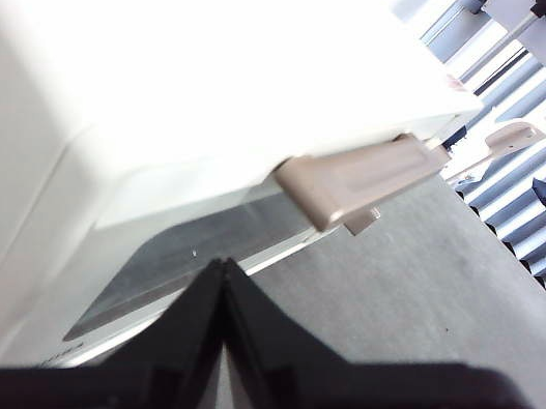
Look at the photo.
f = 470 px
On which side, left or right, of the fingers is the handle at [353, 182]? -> right
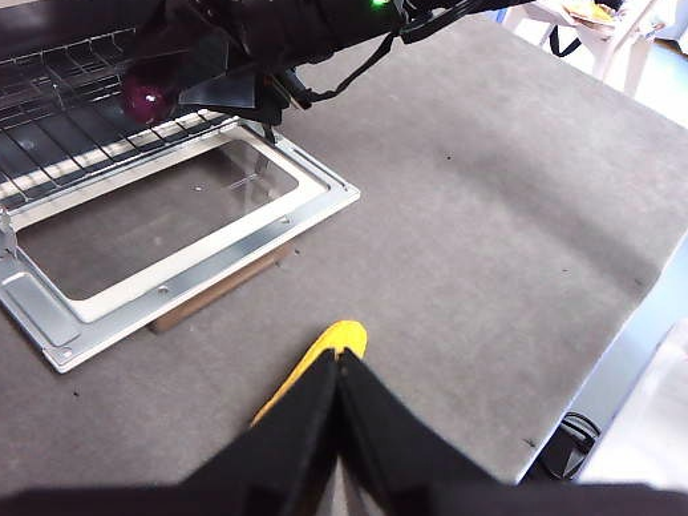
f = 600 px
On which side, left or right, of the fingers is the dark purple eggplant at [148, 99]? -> left
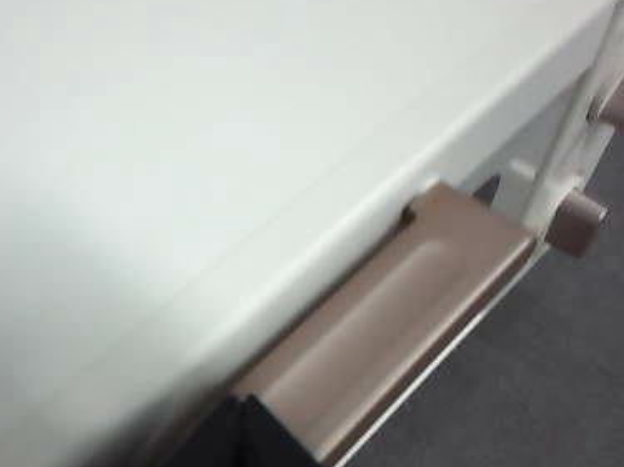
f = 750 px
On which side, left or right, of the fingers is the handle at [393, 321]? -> right
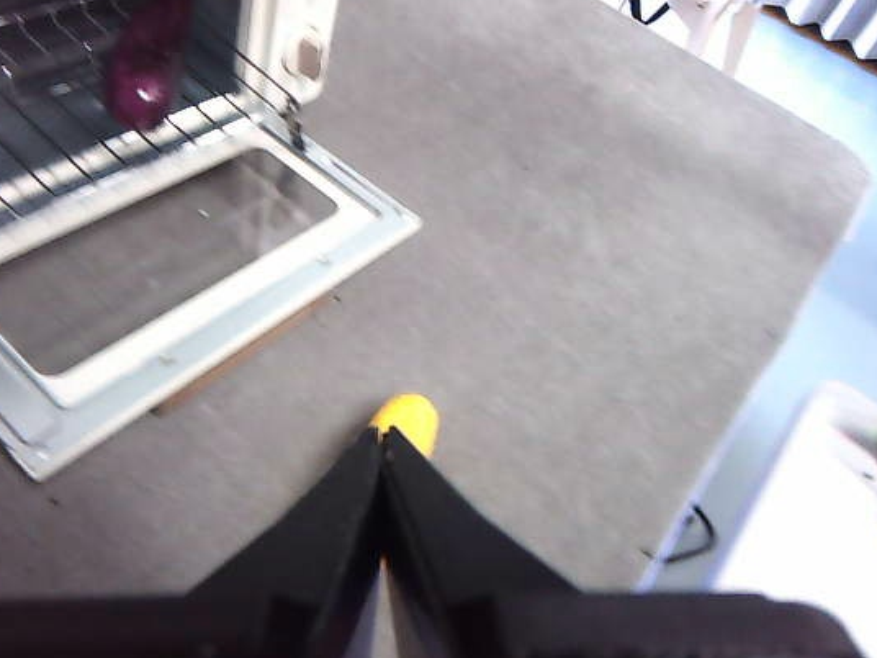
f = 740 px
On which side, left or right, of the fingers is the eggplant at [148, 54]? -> left
